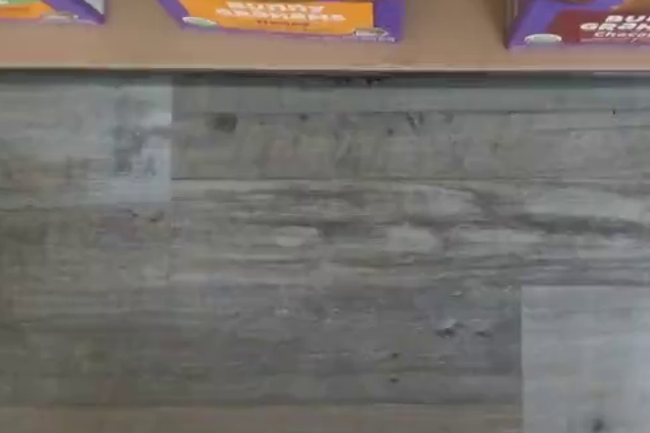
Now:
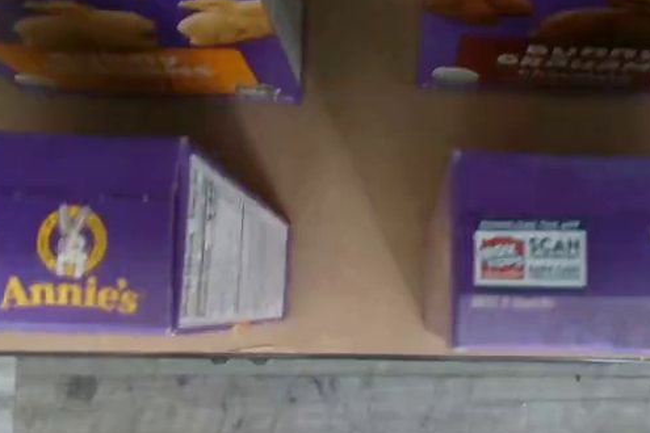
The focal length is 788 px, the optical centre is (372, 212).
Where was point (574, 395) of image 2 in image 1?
[611, 125]
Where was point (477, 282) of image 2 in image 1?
out of view
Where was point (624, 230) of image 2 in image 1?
out of view
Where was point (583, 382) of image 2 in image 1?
[618, 115]
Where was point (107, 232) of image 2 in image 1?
out of view
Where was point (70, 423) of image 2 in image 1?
[217, 149]
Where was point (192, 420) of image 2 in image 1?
[312, 147]
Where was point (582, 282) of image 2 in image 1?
out of view
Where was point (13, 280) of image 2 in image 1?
out of view
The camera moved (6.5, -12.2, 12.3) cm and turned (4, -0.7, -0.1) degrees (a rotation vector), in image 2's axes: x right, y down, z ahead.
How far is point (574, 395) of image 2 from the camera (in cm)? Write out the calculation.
Match in image 1: (611, 125)
Lens distortion: small
With the camera's turn undone = (611, 125) rotated by (-4, 0.7, 0.1) degrees = (620, 181)
Shift in y = 181 - 395 = -214 px
Pixels from centre = 181 - 212 = -31 px
Depth = (focal length * move down - pixels from centre * move ahead) / shift = (788 * (-12.2) - (-31) * 12.3) / (-214) = (-9613.6 - (-381.3)) / (-214) = -9232.3 / (-214) = 43.1 cm
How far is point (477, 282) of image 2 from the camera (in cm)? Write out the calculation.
Match in image 1: out of view, so can't triangulate
Depth ~ 17.8 cm
